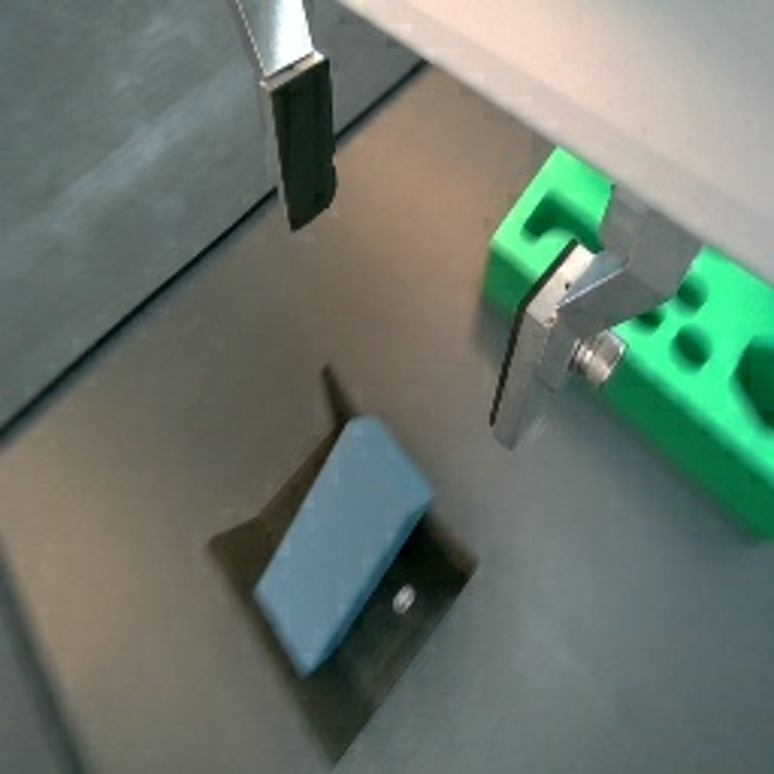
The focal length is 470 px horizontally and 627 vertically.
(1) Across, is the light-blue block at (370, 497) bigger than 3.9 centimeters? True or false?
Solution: true
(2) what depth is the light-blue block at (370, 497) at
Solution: 240 millimeters
